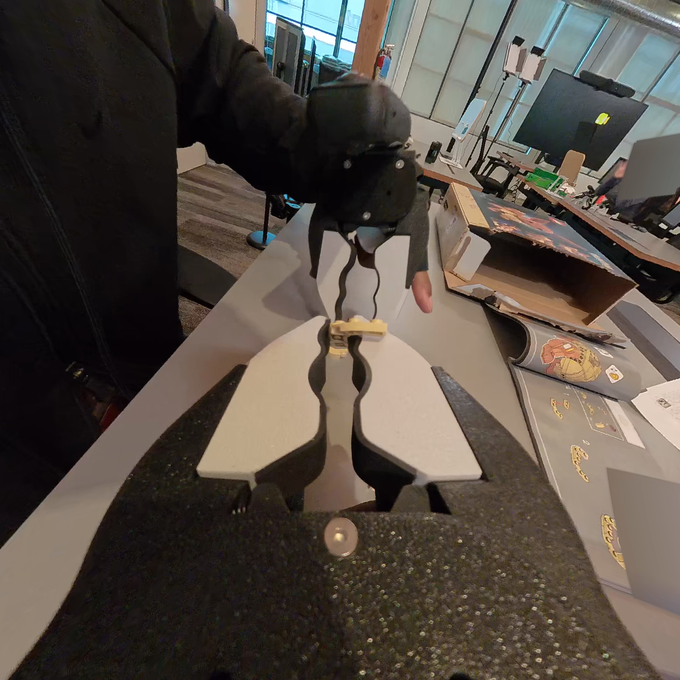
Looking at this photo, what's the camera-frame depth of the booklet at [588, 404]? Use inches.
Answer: 12 inches
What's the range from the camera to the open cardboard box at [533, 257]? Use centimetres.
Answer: 62 centimetres
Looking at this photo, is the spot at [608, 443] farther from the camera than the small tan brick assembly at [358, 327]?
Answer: yep
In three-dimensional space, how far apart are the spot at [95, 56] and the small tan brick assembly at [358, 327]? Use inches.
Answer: 9 inches
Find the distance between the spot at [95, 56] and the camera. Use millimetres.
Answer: 162 millimetres
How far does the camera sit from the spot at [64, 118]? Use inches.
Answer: 6 inches
